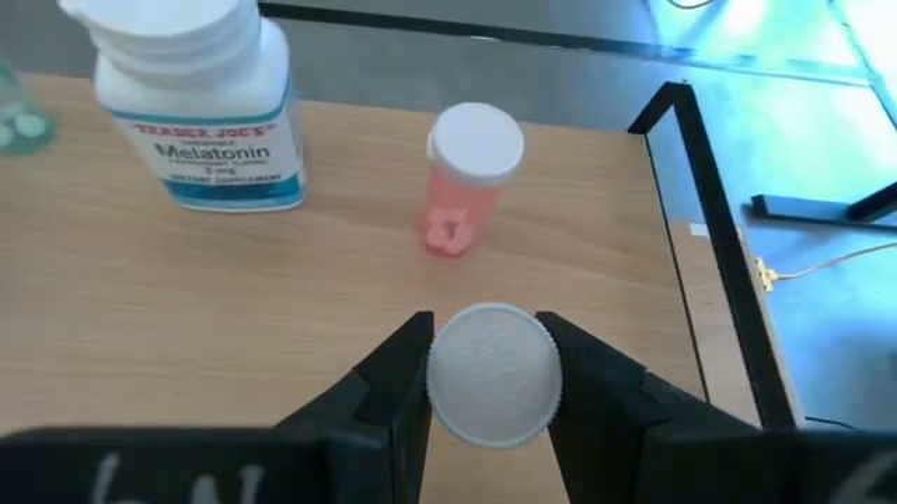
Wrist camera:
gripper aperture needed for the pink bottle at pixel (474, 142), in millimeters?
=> 23 millimeters.
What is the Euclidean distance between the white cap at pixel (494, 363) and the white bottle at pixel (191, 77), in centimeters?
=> 10.8 centimeters.
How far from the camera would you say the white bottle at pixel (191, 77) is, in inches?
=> 4.7 inches.
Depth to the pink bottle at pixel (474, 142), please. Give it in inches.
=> 5.1 inches.
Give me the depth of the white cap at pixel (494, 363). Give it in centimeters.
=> 8.9 centimeters.
